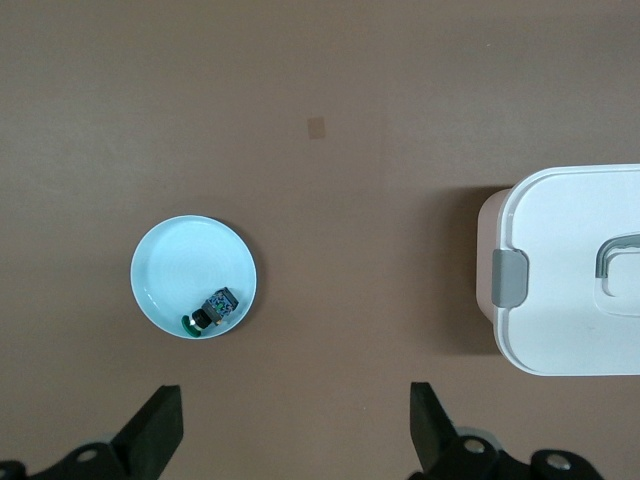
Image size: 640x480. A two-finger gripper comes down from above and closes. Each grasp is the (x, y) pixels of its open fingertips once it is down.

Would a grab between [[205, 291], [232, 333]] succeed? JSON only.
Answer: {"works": true}

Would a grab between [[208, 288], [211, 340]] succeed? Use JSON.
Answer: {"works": true}

